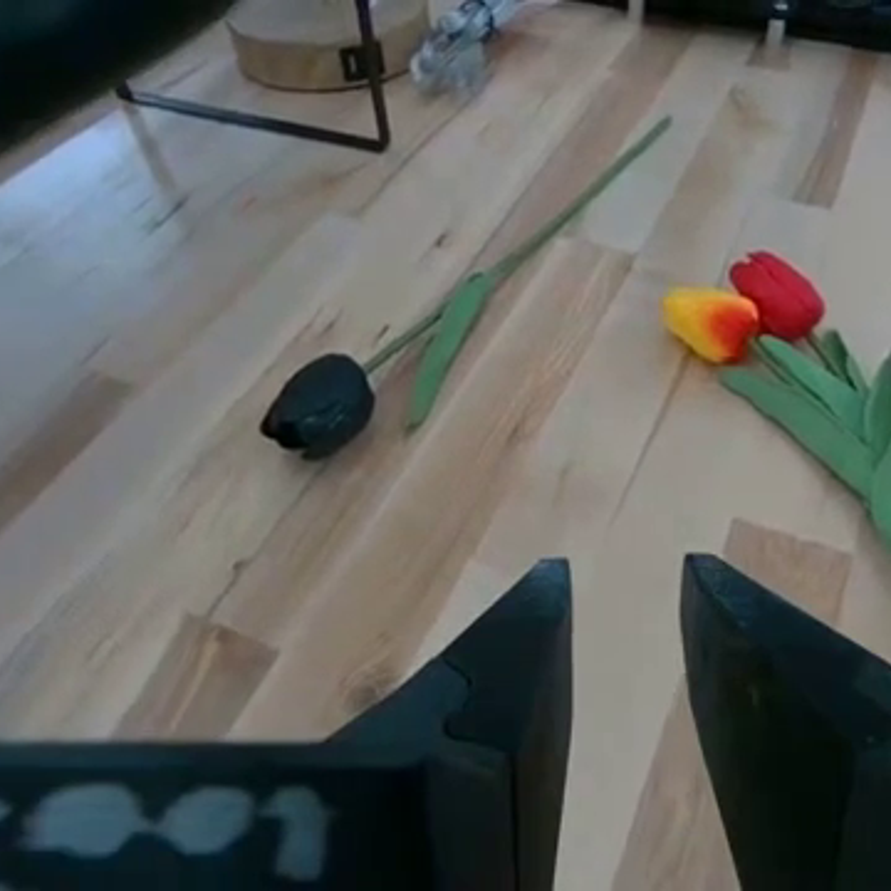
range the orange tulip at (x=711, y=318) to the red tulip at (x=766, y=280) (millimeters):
32
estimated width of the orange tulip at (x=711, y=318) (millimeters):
40
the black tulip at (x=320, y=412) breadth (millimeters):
34
